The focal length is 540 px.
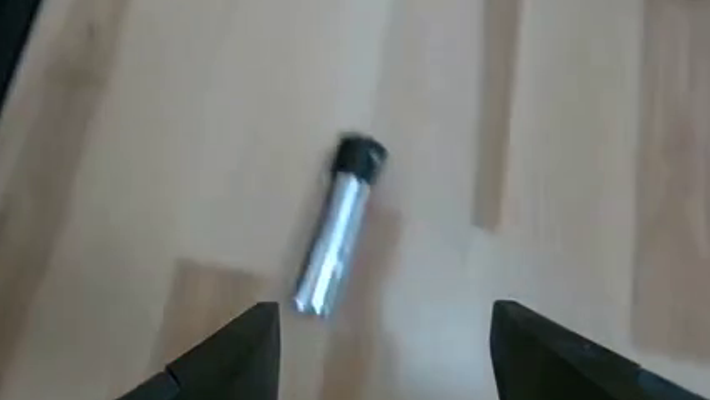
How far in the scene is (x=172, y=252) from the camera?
0.453ft

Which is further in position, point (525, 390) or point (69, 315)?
point (69, 315)

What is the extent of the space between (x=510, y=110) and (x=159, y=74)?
0.10 meters

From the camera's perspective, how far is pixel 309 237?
0.477 ft

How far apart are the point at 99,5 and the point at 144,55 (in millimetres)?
20

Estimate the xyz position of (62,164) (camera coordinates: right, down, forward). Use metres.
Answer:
(-0.077, -0.009, 0.139)

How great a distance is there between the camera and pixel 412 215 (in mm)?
154

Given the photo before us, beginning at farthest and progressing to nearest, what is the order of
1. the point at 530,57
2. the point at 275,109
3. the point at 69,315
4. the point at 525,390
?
the point at 530,57 > the point at 275,109 > the point at 69,315 > the point at 525,390

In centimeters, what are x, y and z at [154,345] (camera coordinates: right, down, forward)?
(-5.0, 3.7, 13.1)

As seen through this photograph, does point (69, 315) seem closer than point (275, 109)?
Yes

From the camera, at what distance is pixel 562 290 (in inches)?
6.13

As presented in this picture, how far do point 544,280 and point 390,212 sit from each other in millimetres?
48

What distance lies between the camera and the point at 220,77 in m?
0.15

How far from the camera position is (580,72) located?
7.03 inches

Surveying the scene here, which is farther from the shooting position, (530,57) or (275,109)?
(530,57)

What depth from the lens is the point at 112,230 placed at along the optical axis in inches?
5.39

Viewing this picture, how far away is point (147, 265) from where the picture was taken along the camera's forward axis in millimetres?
136

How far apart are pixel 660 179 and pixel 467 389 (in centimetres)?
9.2

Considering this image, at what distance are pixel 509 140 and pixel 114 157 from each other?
114mm

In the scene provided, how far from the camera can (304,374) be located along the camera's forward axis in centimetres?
13.6

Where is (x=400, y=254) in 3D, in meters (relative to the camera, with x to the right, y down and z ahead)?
(0.013, 0.015, 0.150)

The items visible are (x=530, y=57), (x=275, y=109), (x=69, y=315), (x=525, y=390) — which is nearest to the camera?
(x=525, y=390)
